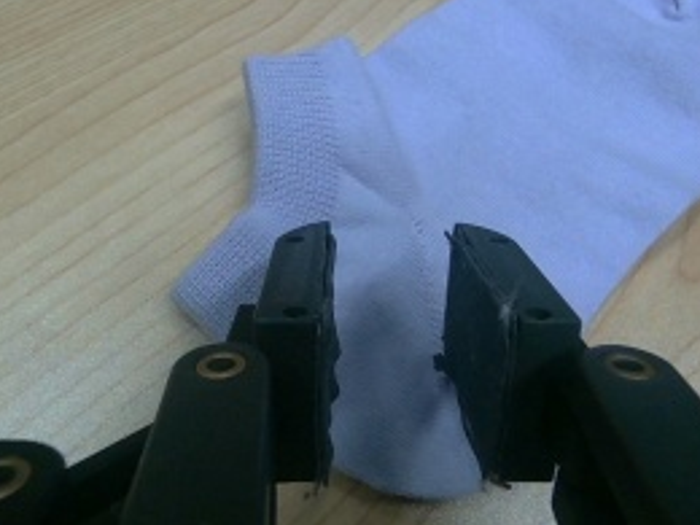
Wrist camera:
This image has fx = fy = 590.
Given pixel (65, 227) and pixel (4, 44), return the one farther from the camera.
pixel (4, 44)
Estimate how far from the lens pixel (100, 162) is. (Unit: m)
approx. 0.132m
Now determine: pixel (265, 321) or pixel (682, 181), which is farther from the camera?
pixel (682, 181)
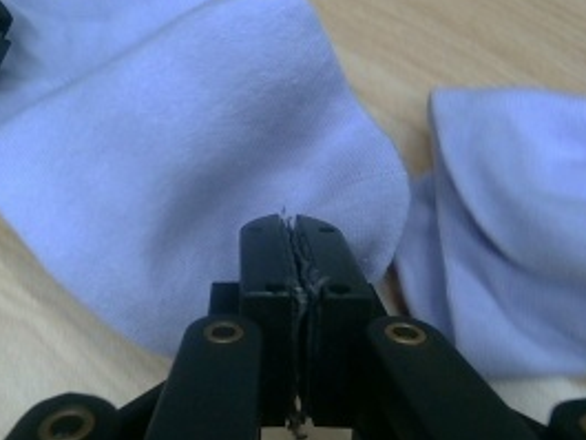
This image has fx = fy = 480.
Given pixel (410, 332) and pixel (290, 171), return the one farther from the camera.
pixel (290, 171)
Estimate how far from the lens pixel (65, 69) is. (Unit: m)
approx. 0.137m
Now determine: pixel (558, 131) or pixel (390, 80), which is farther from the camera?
pixel (390, 80)
